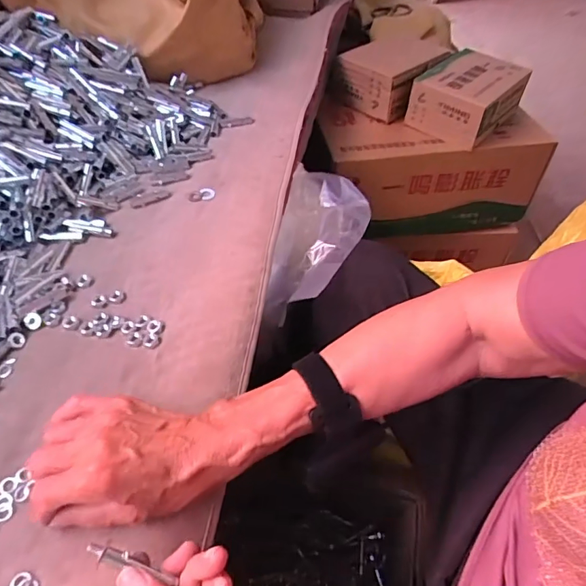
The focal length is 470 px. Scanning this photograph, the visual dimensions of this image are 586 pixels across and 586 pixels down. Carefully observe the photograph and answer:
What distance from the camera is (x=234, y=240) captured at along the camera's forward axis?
0.490 m

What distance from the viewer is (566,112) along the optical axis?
149.6 centimetres

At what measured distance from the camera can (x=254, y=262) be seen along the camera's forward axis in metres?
0.480

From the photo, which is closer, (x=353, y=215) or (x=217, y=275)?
(x=217, y=275)

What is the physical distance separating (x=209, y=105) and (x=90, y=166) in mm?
200

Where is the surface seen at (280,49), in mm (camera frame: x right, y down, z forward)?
(-20, -383, 748)

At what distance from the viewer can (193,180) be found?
55.4cm

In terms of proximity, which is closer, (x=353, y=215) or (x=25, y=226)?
(x=25, y=226)

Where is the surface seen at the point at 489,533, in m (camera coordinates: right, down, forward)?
(0.145, 0.178, 0.346)

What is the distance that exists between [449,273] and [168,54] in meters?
0.467

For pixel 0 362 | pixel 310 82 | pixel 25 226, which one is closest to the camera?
pixel 0 362

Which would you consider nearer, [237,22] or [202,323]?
[202,323]

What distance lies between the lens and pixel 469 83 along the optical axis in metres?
0.737

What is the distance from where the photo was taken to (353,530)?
67.6 centimetres

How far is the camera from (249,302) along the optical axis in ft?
1.480

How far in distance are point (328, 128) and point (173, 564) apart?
0.689m

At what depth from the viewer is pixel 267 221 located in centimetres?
51.2

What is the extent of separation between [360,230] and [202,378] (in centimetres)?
25.1

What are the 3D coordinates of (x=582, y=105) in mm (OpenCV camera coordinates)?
(926, -599, 1511)

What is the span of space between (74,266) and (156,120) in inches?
8.77

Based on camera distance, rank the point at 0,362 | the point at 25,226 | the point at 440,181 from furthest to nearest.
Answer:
the point at 440,181 > the point at 25,226 > the point at 0,362

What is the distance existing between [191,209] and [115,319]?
15.6 centimetres

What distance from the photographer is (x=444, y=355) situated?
32.7cm
